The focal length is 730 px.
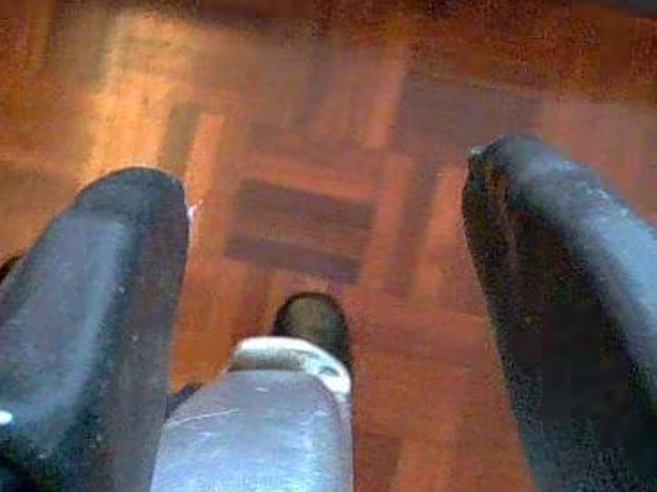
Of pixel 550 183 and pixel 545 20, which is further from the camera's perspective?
pixel 545 20

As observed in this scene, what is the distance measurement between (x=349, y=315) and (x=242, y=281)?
107 millimetres

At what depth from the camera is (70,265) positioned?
0.065 m

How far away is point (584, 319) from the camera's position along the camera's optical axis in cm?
6.6

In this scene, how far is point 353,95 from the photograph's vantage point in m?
0.665

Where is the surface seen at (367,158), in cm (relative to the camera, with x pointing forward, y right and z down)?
(66.9, 3.5, -8.1)

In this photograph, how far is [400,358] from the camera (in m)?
0.680

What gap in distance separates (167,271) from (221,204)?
1.944ft

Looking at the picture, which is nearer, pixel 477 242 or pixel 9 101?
pixel 477 242

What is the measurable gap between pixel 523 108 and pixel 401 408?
0.307 metres

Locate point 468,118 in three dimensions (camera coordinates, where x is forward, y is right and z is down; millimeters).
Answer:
(670, 129, -118)

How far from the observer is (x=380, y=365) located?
0.680 metres

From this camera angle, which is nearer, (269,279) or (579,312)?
(579,312)

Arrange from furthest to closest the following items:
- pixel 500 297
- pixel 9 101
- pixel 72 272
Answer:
1. pixel 9 101
2. pixel 500 297
3. pixel 72 272

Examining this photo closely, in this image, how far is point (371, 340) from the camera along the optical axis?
67.8cm

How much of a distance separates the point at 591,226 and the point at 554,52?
651 millimetres

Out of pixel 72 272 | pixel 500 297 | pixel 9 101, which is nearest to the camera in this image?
pixel 72 272

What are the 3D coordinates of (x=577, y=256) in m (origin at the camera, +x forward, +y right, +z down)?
(0.068, 0.024, 0.001)

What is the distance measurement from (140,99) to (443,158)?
0.286 m

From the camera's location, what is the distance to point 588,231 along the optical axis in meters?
0.069

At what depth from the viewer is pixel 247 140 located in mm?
664

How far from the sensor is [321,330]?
61.3 centimetres

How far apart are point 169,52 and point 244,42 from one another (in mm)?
70
